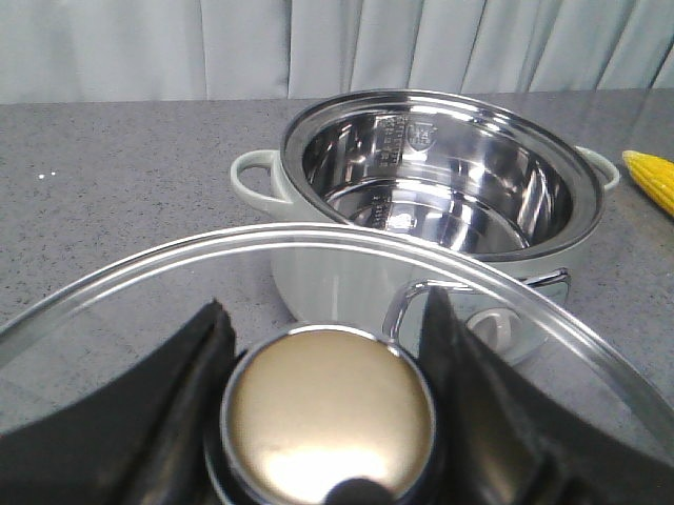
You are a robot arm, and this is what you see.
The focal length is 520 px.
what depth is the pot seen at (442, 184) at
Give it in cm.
48.5 centimetres
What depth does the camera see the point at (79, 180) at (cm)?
54.8 centimetres
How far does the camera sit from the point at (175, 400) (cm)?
8.2 centimetres
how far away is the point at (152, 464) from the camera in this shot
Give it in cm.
7.3 centimetres
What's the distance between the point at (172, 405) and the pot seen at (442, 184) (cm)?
42.8 centimetres
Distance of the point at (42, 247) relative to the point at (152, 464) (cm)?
45.4 centimetres
